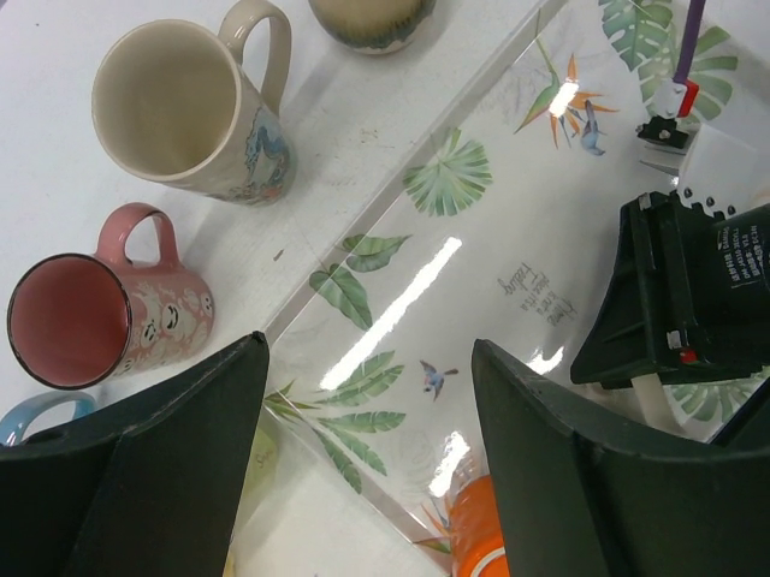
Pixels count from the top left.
Input: Sharing only one half of the picture, left or right, which half would mostly show the pink mug?
Output: left
Input: Holding the gripper still, which way must the pink mug be shifted, left or right as the camera sees it, to end up at the gripper?
Output: right
